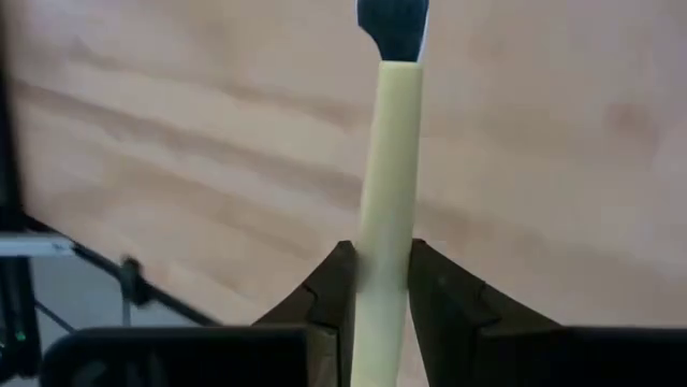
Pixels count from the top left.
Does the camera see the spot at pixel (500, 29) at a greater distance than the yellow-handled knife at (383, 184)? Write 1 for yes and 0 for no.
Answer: 1
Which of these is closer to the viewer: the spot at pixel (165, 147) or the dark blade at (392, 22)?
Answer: dark blade at (392, 22)
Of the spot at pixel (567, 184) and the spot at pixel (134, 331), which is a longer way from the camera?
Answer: spot at pixel (567, 184)
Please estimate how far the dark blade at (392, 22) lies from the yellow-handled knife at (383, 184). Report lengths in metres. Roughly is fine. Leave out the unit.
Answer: 0.05
